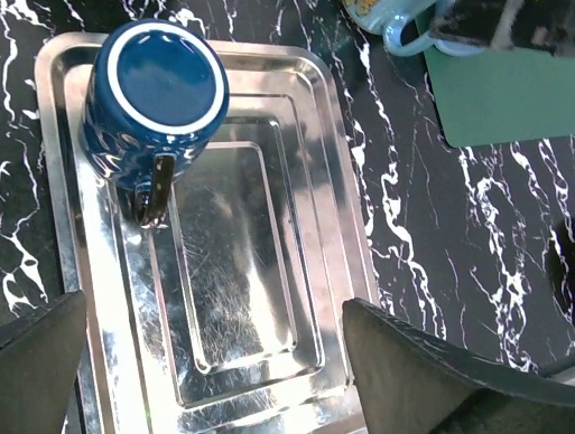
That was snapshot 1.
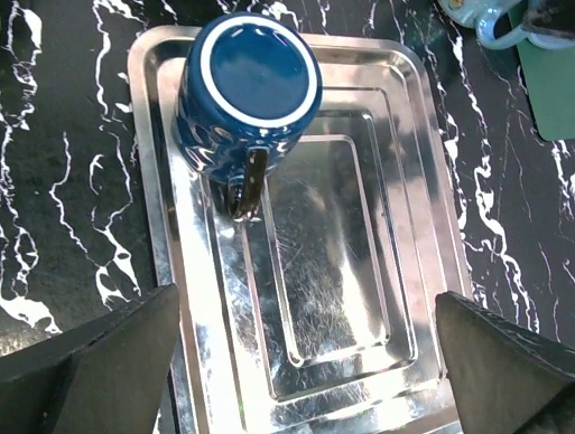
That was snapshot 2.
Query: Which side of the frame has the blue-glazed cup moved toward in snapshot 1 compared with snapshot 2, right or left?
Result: left
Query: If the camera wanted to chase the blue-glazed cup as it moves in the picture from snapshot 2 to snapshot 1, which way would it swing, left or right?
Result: left
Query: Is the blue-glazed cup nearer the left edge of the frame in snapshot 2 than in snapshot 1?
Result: no
